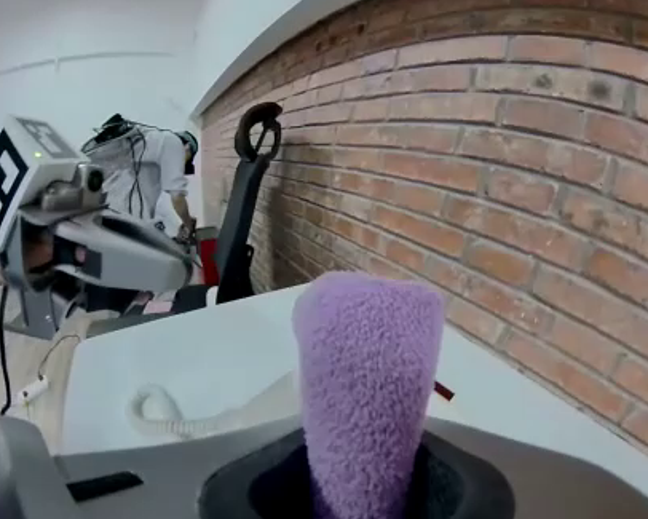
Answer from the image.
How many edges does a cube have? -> Twelve edges
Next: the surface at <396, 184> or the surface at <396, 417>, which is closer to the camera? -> surface at <396, 417>
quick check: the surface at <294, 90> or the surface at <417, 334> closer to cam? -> surface at <417, 334>
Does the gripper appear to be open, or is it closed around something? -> Closed around something
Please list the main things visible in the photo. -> Purple fuzzy item, white table, brick wall, robotic equipment, black chair, person
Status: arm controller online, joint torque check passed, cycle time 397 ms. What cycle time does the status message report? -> The reported cycle time is 397 ms.
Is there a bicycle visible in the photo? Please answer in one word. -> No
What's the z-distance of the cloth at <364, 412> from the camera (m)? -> 0.054
